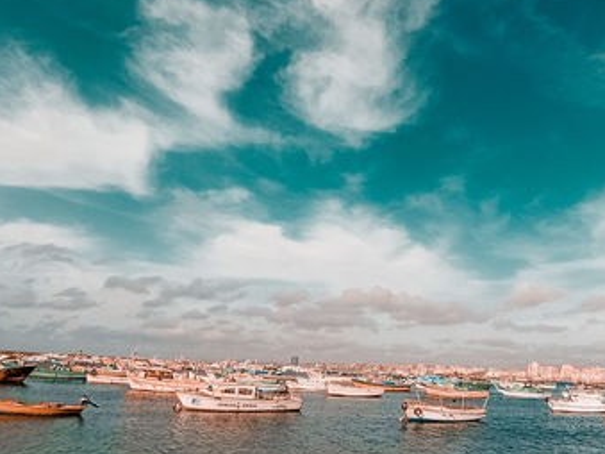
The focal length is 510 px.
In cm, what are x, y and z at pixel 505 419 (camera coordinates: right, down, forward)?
(3100, 2937, 7341)

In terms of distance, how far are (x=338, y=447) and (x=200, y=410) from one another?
25572 millimetres

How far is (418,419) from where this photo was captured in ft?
193

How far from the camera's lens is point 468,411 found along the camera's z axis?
62.9m

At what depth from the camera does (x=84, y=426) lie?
50307mm

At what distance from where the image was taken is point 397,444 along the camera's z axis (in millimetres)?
45431

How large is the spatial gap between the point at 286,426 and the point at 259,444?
1174cm

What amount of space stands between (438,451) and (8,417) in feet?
133

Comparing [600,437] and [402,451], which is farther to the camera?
[600,437]

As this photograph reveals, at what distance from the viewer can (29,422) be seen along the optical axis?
50.1m

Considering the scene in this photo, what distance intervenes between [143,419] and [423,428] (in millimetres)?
30604

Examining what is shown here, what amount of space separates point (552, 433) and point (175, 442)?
4336 cm

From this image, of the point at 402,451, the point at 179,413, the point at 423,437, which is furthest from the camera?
the point at 179,413

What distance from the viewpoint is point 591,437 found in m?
54.3

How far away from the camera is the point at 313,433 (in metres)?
50.2

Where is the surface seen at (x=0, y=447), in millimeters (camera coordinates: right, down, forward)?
(-20443, 15385, 38447)

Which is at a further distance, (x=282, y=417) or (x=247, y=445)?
(x=282, y=417)

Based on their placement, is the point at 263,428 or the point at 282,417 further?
the point at 282,417

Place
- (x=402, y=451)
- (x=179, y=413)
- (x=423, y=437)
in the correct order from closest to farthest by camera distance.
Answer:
(x=402, y=451), (x=423, y=437), (x=179, y=413)

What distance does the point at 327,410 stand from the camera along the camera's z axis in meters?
75.0

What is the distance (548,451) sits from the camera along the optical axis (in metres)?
44.9

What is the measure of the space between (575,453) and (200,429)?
35085mm

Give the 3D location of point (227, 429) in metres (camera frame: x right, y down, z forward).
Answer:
(-6.82, 19.51, 49.98)
